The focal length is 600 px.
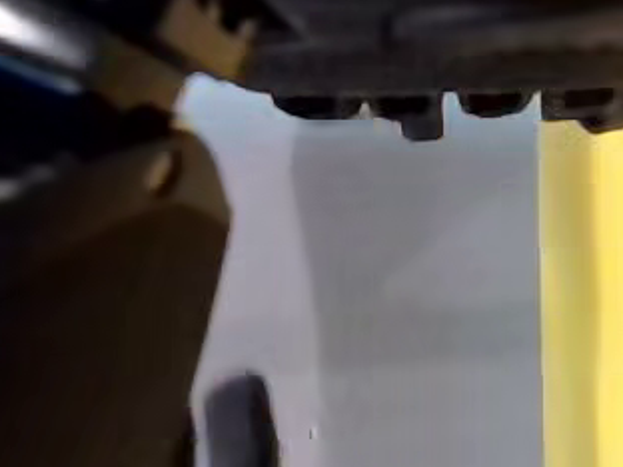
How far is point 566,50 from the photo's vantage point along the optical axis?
0.206ft

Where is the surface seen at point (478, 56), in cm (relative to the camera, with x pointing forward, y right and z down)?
(6.6, 1.9, -2.0)

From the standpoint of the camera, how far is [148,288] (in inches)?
2.52

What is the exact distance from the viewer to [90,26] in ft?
0.19

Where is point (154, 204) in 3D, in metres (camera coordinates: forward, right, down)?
(0.062, -0.015, -0.003)

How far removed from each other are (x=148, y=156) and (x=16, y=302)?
0.02 m

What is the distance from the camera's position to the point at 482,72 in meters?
0.07

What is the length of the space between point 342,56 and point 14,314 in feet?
0.14

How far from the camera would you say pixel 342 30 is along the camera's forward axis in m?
0.06

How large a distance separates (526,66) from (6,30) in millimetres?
52

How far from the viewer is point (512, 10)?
0.06 m

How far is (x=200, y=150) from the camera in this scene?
0.07m

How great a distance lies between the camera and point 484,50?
6.4cm

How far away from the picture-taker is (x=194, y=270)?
70 millimetres

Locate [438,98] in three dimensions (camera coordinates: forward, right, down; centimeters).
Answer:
(9.3, 2.0, -2.1)
